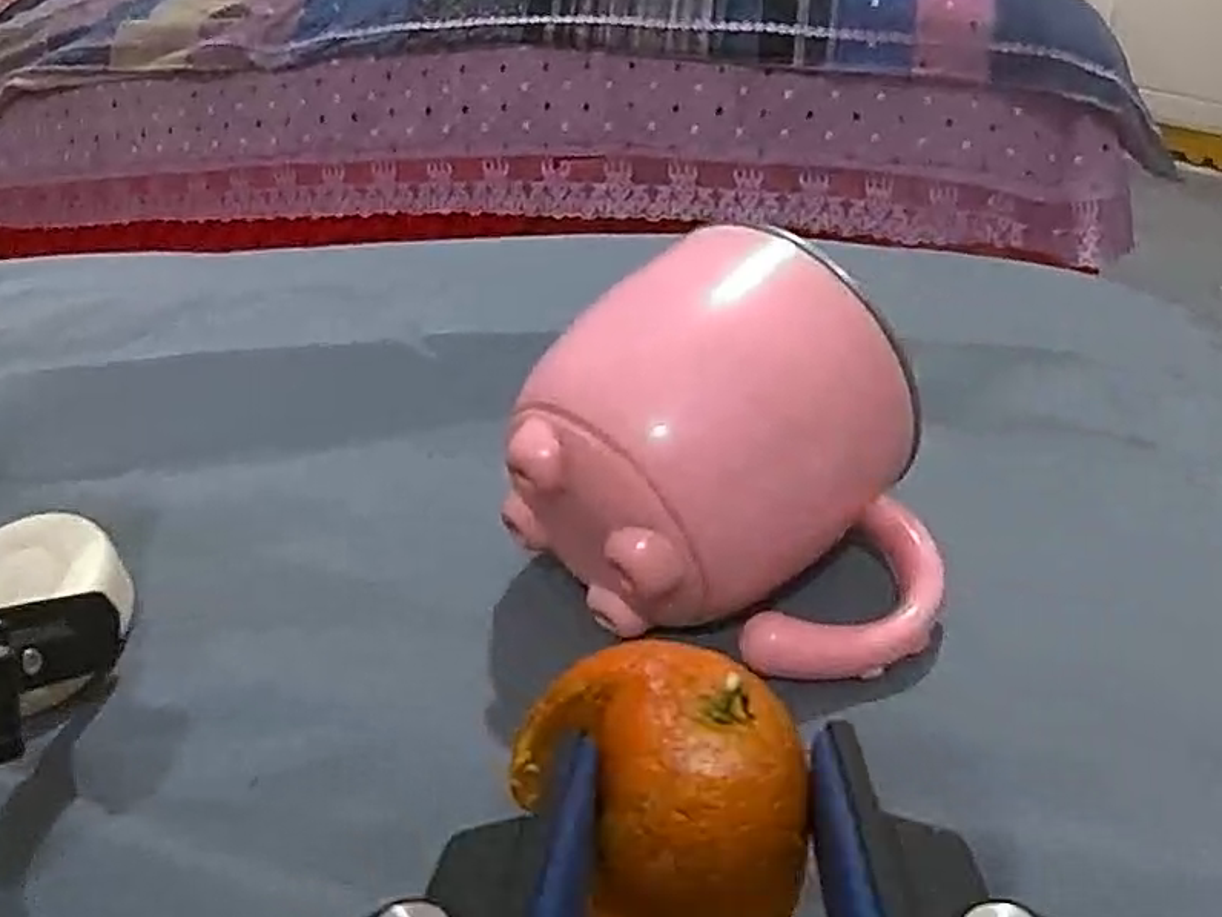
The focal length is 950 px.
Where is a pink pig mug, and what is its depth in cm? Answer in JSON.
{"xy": [714, 433], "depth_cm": 18.1}
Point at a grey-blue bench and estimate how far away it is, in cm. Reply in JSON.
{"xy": [269, 449], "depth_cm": 25.9}
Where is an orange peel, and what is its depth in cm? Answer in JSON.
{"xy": [699, 810], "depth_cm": 11.0}
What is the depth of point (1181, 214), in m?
1.842
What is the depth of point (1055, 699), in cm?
19.4
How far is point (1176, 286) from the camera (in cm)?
155.2
